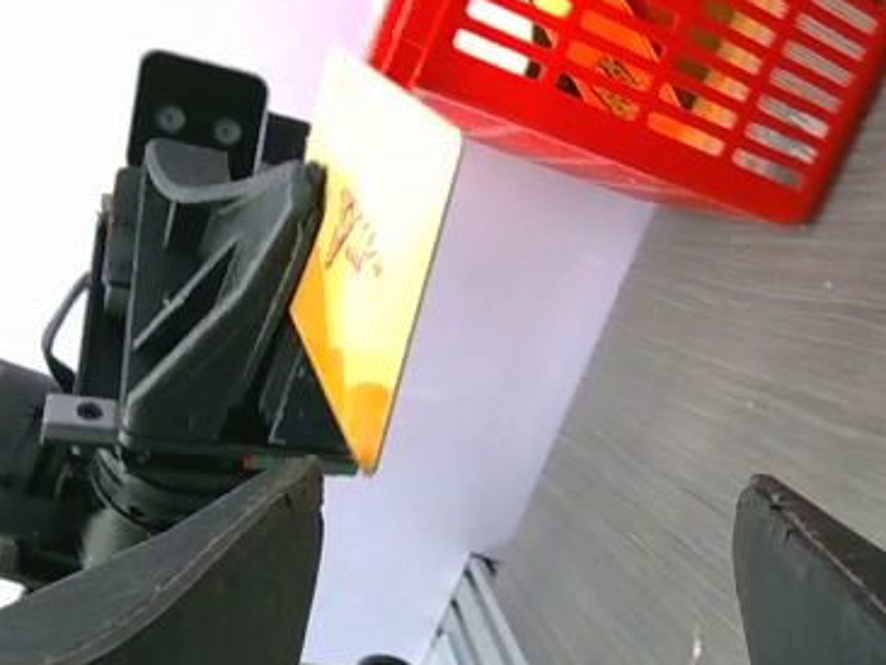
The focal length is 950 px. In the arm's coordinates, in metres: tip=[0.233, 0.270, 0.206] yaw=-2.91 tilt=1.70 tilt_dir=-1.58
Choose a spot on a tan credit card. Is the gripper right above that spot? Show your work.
Tan credit card: at (388, 153)
Spot straight below the gripper: (523, 490)
Offset right in the image ≈ 0.027 m (measured in the arm's xy plane; from this camera angle, the point appears left of the landing spot)
Offset up in the image ≈ 0.033 m
Image right, in the arm's axes = (cos(yaw), sin(yaw)) = (cos(-2.91), sin(-2.91)) = (-0.973, -0.230)
Image up, in the arm's axes = (-sin(yaw), cos(yaw)) = (0.230, -0.973)
Move = offset right * image right + offset up * image up = 0.027 * (-0.973, -0.230) + 0.033 * (0.230, -0.973) = (-0.019, -0.038) m
Goal = tip + move = (0.233, 0.270) + (-0.019, -0.038) = (0.214, 0.232) m
Distance to move = sqrt((-0.019)^2 + (-0.038)^2) = 0.042 m
Lined up (within 0.02 m)? 0.042 >= 0.02, so no
